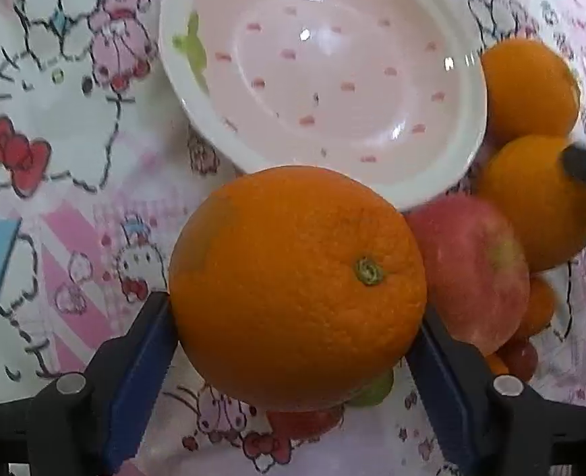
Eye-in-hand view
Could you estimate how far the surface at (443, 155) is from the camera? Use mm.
approx. 224 mm
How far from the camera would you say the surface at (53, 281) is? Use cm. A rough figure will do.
approx. 16 cm
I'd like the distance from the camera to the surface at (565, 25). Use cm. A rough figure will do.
approx. 30 cm
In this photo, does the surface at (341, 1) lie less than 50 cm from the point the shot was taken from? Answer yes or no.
yes
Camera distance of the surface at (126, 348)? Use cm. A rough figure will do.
approx. 8 cm
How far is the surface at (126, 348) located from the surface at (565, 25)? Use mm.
approx. 432 mm
